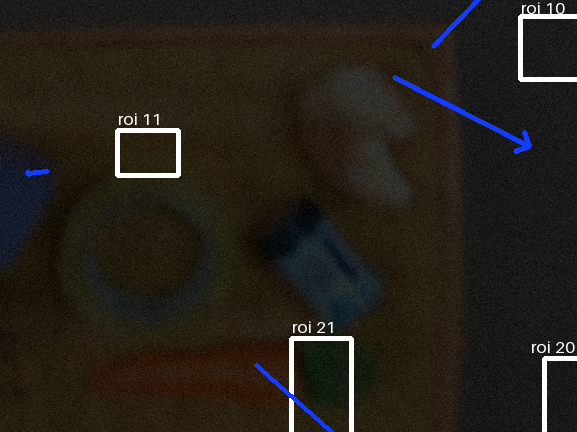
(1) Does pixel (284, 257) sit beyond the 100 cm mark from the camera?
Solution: No
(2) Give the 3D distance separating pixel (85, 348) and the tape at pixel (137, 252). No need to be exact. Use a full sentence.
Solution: Pixel (85, 348) and the tape at pixel (137, 252) sit about 8 cm from each other.
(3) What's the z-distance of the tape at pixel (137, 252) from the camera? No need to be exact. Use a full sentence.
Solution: The range from the camera to the tape at pixel (137, 252) is 57 cm.
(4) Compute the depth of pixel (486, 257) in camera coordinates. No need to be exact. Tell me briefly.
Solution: The photo places pixel (486, 257) at a depth of 61 cm.
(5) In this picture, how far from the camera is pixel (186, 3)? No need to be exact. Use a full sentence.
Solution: From the viewpoint of this photo, pixel (186, 3) is 55 cm away.
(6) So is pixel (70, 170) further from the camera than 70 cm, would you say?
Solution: No
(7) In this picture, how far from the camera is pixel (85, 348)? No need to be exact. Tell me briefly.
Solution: The camera is separated from pixel (85, 348) by 58 cm.
